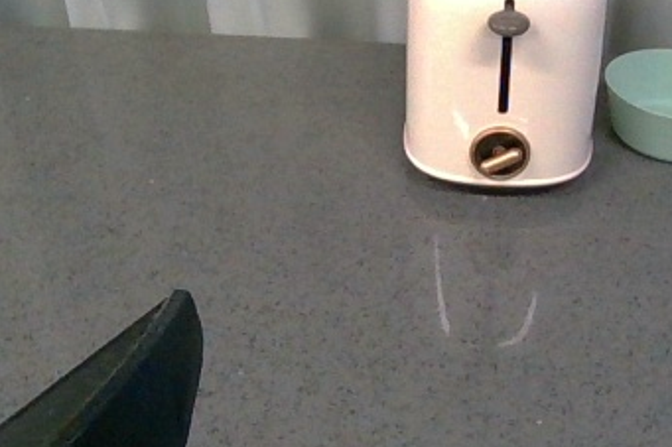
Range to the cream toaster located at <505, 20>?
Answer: ~45.6 cm.
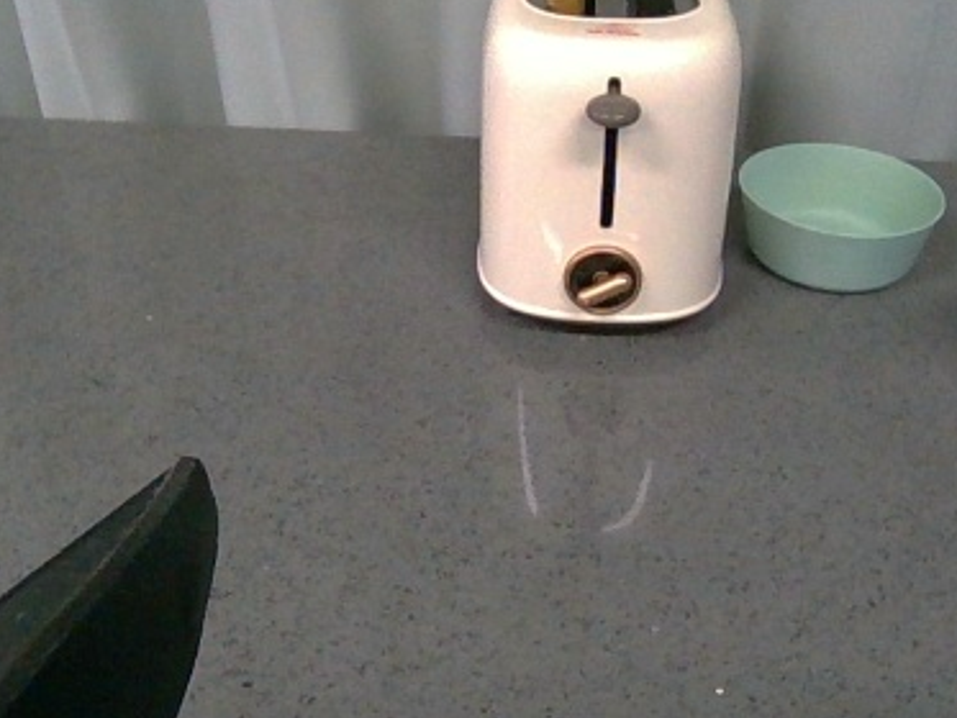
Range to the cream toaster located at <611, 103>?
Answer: ~46.2 cm.
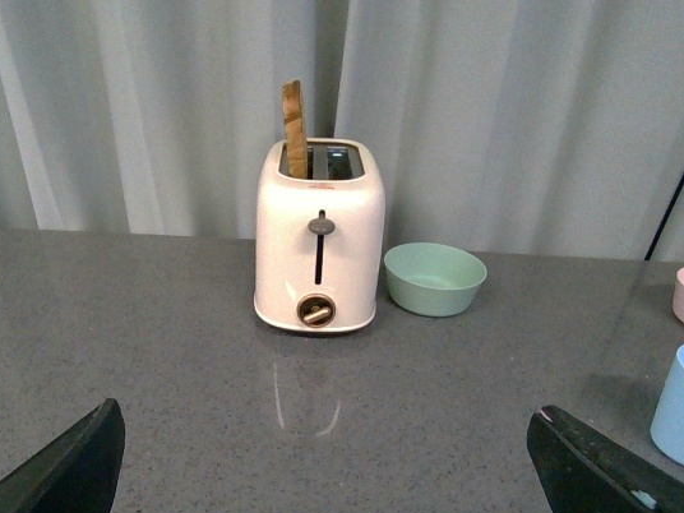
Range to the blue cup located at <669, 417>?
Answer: ~40.8 cm.
